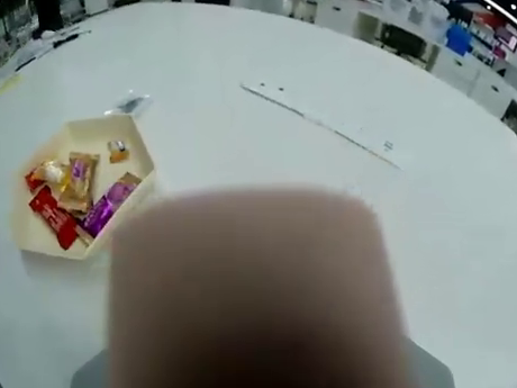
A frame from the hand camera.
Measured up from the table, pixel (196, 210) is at 0.067m.
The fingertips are 0.068m off the table.
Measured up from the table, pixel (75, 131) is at 0.022m.
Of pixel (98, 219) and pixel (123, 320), pixel (98, 219) is lower.
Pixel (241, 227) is 0.067m above the table.
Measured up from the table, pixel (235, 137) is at 0.000m.
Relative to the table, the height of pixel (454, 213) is 0.000m.
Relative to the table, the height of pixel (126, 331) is 0.066m.
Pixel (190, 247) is 0.070m above the table.
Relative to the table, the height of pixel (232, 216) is 0.066m.
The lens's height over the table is 0.199m.
